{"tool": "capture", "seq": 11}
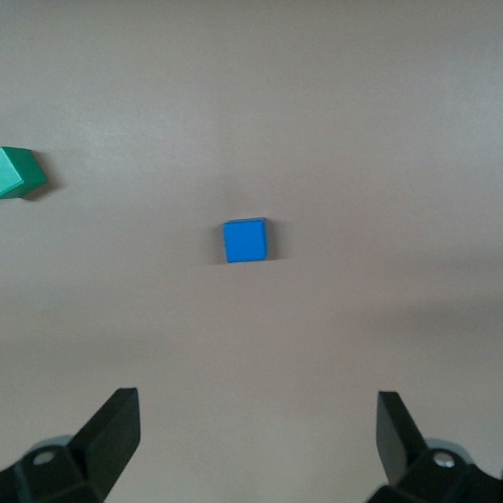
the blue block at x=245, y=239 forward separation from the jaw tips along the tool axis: 34.3cm
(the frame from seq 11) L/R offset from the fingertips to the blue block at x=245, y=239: 4.0cm to the left
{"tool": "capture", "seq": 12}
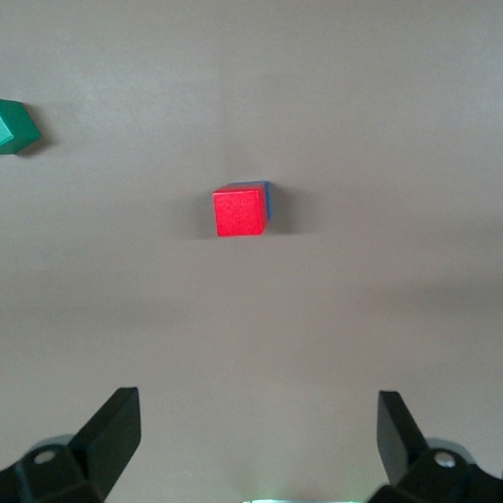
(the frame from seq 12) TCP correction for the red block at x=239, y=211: 3.9cm to the left, 7.3cm up
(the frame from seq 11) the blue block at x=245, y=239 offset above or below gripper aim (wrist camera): 3.7cm up
